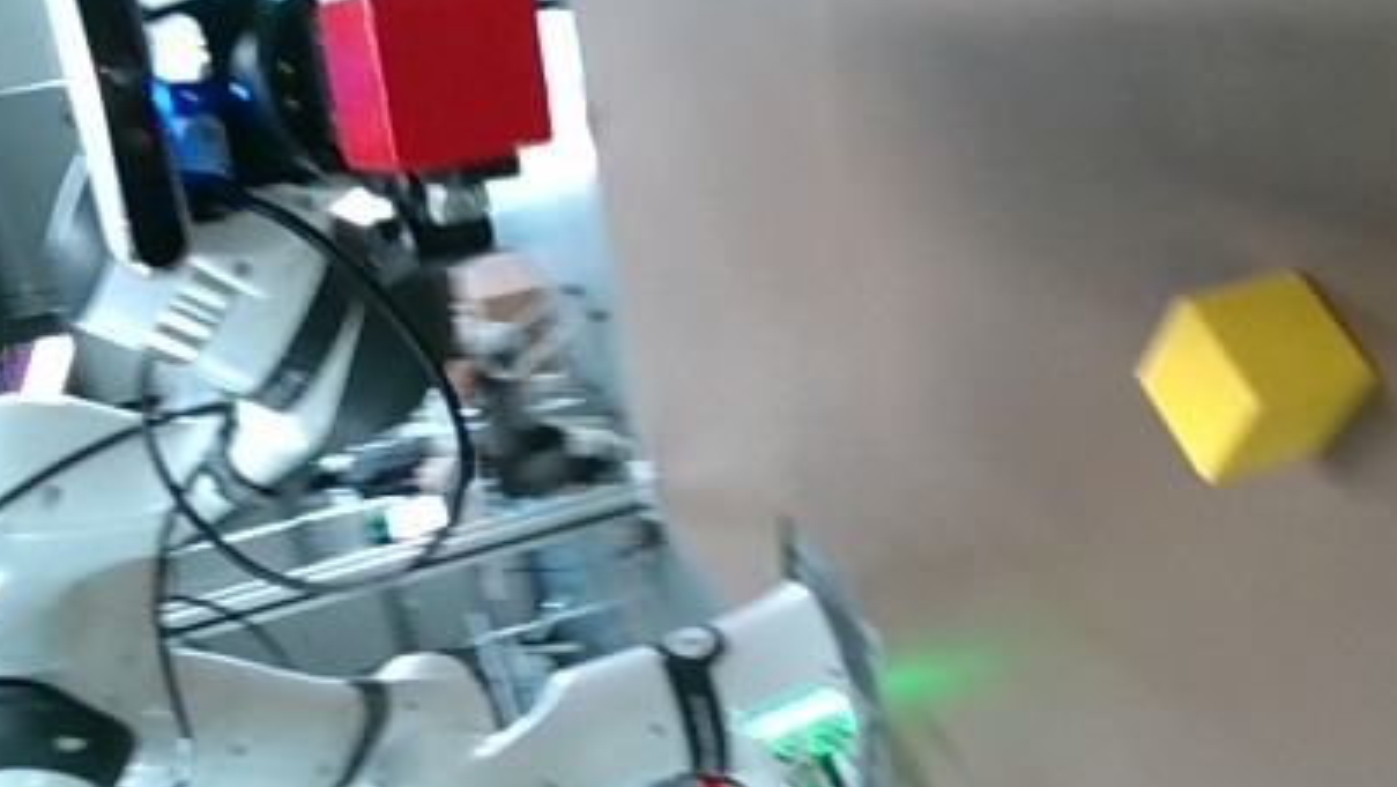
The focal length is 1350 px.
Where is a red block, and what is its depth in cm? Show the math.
Location: (469, 102)
Edges: (331, 86), (540, 59)
Size in the image = √((540 − 331)² + (86 − 59)²) = 211 px
True size ≈ 6.9 cm
Depth = focal length × true size / size in the image = 1350 × 6.9 / 211 = 44.1 cm
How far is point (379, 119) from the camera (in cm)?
41.9
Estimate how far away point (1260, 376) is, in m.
0.44
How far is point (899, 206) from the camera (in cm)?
78.4
